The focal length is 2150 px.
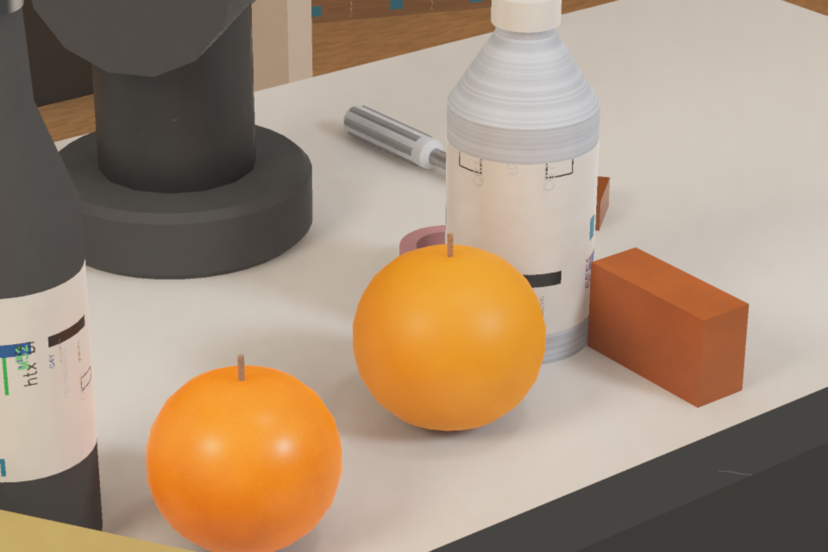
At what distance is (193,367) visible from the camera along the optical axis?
0.96 metres

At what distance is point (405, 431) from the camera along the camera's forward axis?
0.91 meters

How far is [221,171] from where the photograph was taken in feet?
3.46

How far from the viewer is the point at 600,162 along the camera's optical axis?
1.18 meters

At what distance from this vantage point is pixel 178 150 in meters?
1.04

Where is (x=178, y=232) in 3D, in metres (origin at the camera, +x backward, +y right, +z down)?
(-1.027, -0.113, -0.021)

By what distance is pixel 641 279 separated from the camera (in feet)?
3.10

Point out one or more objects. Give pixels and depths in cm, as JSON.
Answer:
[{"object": "bottle", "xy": [528, 164], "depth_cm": 92.0}]

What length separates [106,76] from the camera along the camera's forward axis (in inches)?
40.80

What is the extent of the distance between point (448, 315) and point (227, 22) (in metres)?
0.20

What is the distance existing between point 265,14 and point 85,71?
773mm

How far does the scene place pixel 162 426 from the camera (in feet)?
2.63

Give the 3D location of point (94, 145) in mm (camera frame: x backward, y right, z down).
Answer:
(-1105, -164, -67)

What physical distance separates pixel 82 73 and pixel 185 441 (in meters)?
2.79

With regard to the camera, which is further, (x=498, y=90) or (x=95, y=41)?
(x=95, y=41)

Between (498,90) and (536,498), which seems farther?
(498,90)

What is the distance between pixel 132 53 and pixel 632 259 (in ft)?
0.82

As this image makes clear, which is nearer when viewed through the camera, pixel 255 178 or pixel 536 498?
pixel 536 498
